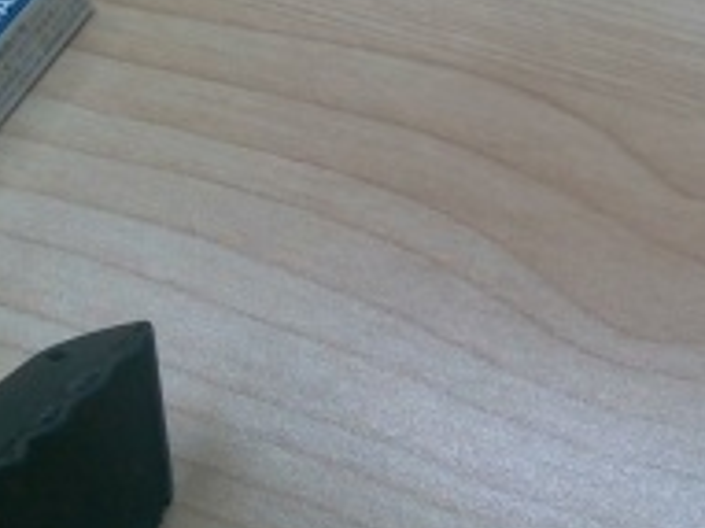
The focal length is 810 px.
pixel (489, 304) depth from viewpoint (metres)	0.108
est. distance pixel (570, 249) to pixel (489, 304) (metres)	0.015
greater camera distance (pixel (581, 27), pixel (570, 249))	pixel (581, 27)
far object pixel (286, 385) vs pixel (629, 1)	pixel (629, 1)
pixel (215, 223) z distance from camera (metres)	0.120
